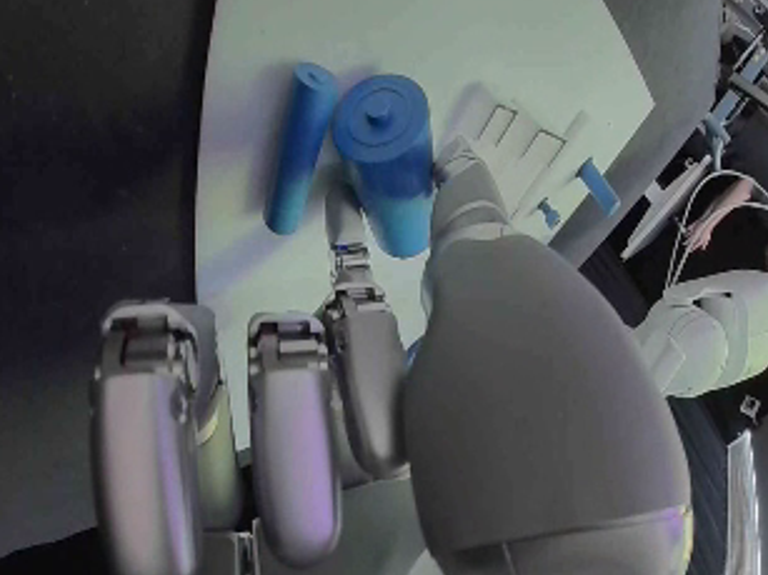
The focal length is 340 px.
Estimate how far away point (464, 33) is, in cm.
11.9
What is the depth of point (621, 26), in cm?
17.0
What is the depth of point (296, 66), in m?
0.091
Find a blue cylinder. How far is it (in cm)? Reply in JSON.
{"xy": [313, 91], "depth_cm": 9.1}
